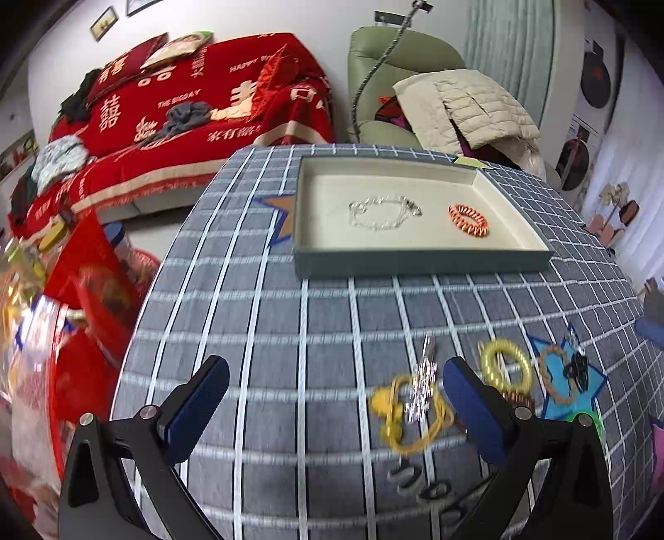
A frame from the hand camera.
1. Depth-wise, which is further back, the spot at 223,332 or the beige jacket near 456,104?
the beige jacket near 456,104
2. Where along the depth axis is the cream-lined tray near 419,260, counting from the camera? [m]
about 0.209 m
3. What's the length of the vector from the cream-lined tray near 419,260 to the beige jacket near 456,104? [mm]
about 704 mm
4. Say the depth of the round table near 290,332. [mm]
about 186 mm
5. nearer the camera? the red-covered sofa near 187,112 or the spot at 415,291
the spot at 415,291
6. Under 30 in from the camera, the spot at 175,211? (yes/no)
no
